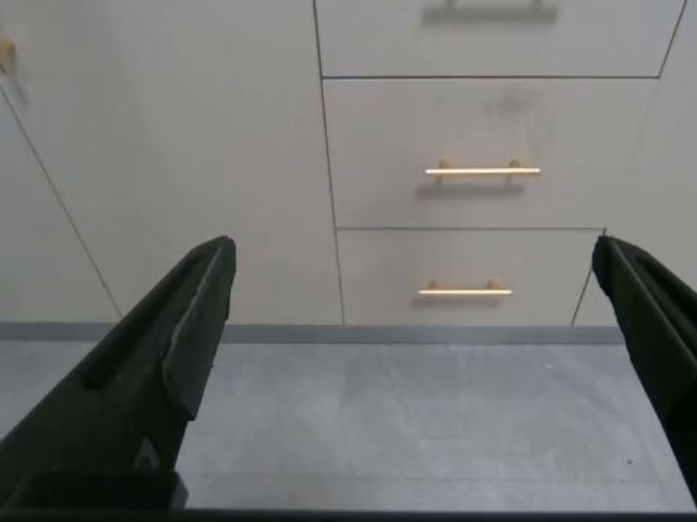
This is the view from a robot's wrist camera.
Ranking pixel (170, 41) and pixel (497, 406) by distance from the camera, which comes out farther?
Pixel (497, 406) is the farther one.
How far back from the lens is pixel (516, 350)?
Pixel (516, 350) sits about 83.9 cm away.
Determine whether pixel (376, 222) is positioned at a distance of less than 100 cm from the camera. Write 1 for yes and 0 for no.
1
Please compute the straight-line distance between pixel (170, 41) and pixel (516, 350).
Just about 71.5 cm.
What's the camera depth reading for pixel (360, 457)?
That's 73.8 cm.
